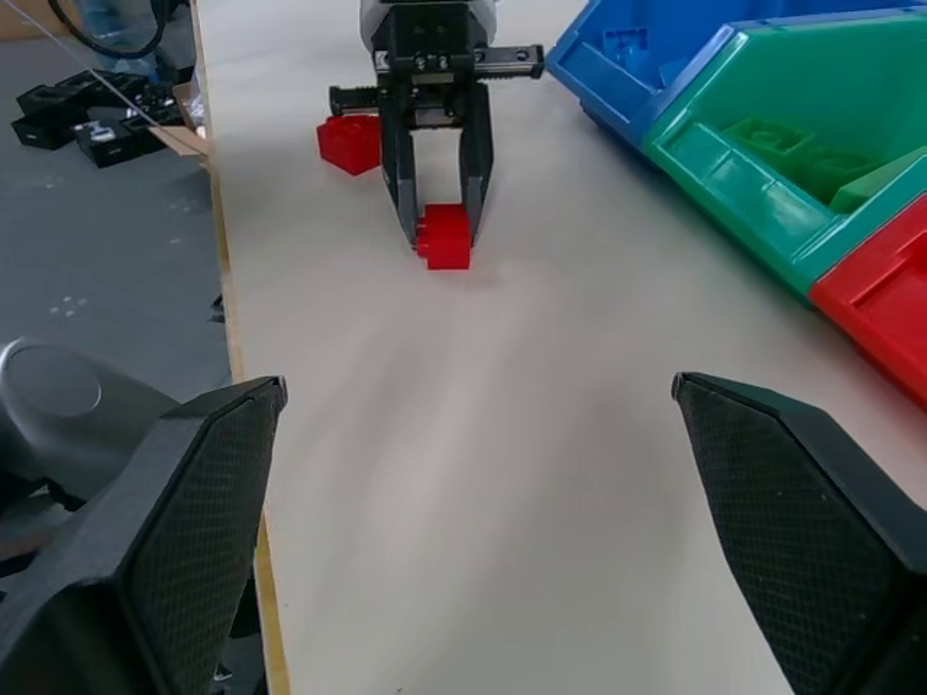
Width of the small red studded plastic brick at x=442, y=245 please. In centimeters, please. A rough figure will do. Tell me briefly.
Around 2 centimetres, I'd say.
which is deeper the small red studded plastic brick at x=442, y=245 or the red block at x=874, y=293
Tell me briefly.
The small red studded plastic brick lies farther out.
